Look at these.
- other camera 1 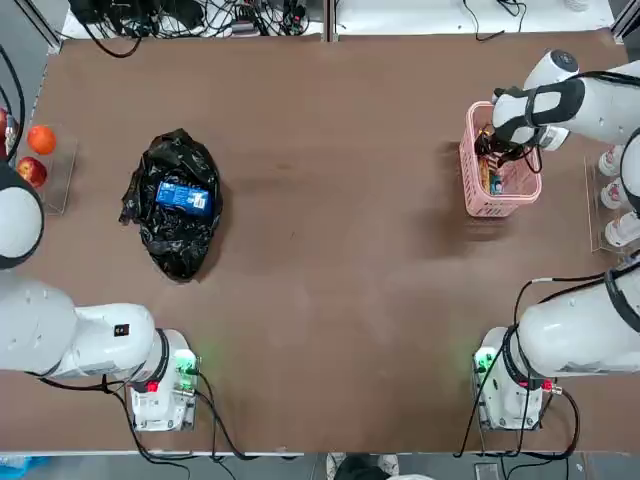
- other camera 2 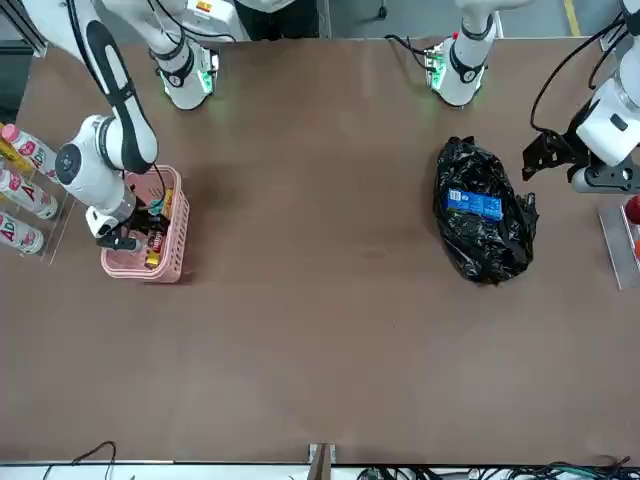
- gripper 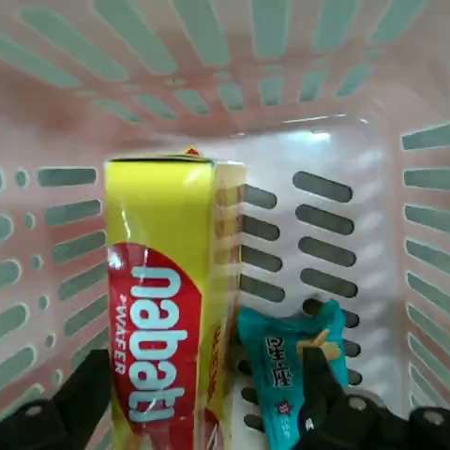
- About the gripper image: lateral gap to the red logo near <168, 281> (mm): 11 left
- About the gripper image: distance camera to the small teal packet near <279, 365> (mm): 178
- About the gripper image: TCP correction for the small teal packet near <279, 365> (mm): 33 right; 16 down
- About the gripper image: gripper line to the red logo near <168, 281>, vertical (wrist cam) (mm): 41 up
